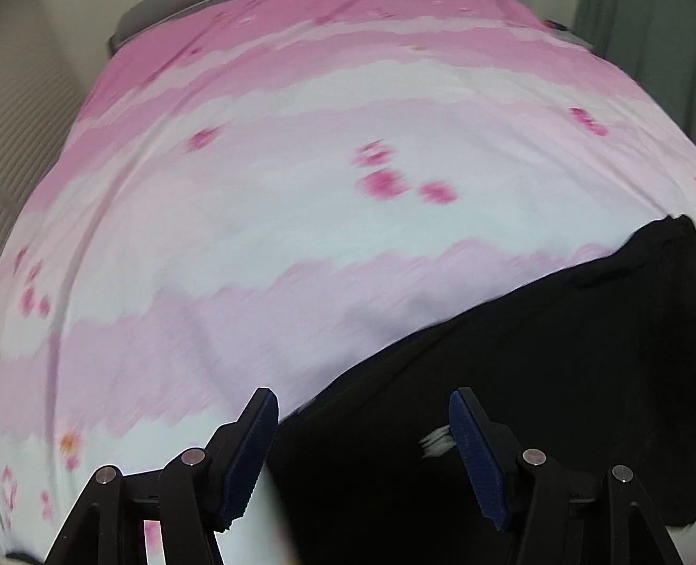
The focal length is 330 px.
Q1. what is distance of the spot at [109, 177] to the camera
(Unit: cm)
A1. 41.8

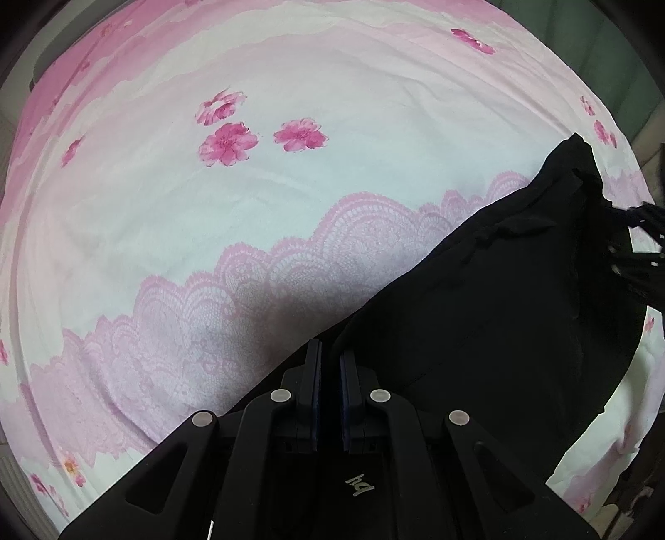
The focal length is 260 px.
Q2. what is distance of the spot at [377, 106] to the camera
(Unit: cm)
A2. 16.3

